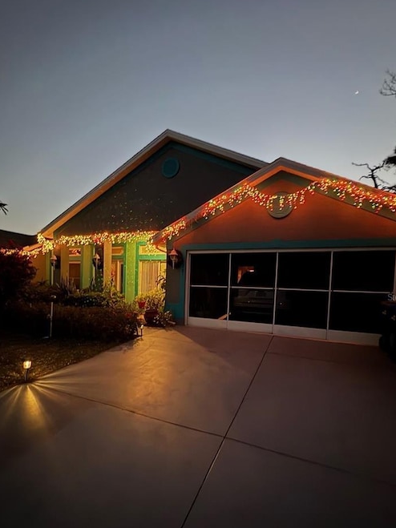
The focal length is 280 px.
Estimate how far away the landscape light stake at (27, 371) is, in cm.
453.7
